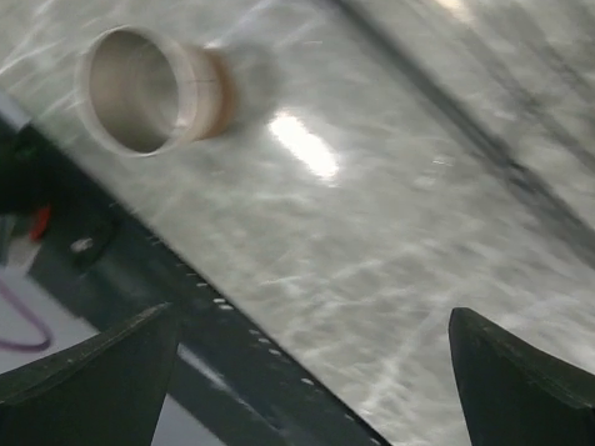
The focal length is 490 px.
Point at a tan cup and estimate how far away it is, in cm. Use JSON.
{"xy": [156, 93], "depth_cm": 38.1}
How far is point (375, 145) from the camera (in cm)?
35.5
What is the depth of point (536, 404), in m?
0.085
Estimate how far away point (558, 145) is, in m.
0.326
